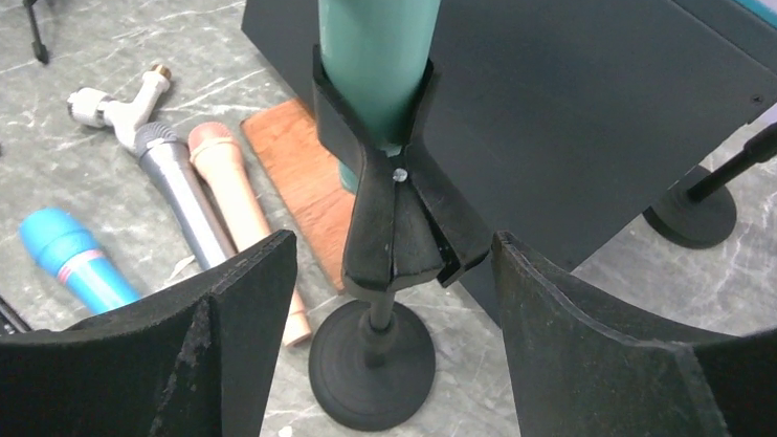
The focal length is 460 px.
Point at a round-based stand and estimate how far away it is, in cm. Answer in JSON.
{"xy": [372, 394], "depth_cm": 37.4}
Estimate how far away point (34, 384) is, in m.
0.050
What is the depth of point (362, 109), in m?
0.133
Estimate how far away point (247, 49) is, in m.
0.562
